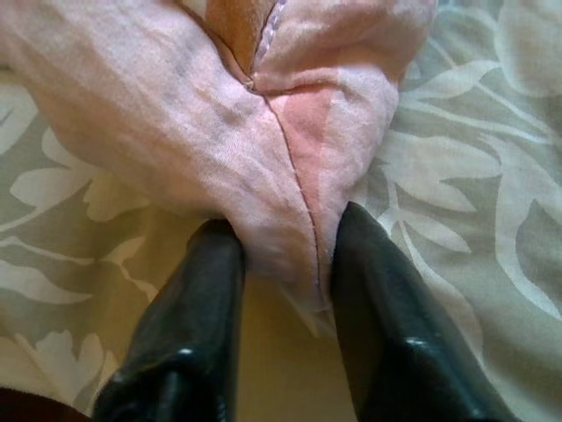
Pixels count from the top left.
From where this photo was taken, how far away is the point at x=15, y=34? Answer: about 2.8 inches
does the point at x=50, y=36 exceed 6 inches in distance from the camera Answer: no
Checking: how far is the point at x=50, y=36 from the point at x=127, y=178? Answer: about 1.3 inches
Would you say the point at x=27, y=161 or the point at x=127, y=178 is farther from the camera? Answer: the point at x=27, y=161
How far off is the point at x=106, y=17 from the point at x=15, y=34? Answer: about 0.7 inches
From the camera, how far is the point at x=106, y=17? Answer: about 2.8 inches
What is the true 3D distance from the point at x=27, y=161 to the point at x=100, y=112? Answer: about 3.1 inches
